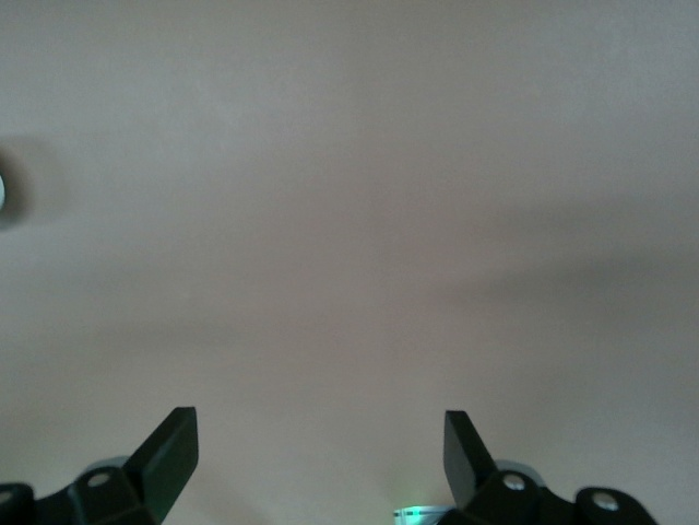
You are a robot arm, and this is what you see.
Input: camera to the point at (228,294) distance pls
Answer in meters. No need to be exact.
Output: 0.60 m
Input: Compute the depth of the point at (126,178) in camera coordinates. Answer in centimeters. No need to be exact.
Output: 56 cm
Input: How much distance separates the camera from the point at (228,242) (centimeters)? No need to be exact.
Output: 58 cm
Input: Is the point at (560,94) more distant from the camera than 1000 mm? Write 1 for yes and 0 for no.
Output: 0
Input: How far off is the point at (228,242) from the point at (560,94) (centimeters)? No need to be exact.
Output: 46 cm
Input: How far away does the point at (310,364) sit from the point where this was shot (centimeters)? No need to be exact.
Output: 63 cm
